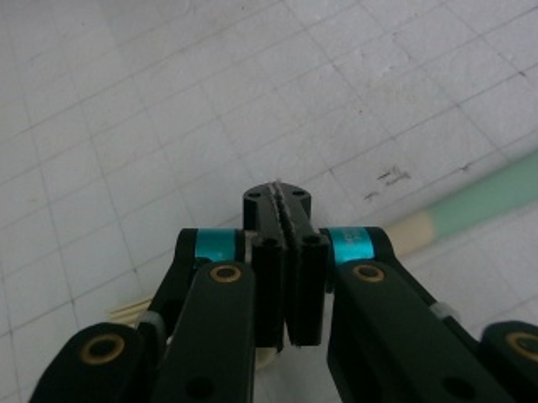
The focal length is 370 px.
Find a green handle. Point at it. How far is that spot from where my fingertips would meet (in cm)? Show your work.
Where the fingertips would meet: pixel (264, 222), depth ≈ 11.2 cm
Green handle: pixel (527, 178), depth ≈ 10.1 cm
Forward = object depth − fingertip depth = 10.1 − 11.2 = -1.1 cm
Right of the fingertips ≈ 7.2 cm
Down from the fingertips ≈ -1.3 cm
Distance = √(forward² + right² + down²) = √((-1.1)² + 7.2² + (-1.3)²) = 7.4 cm
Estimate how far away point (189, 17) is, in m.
0.160
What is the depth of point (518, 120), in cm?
11.3
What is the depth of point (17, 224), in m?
0.137
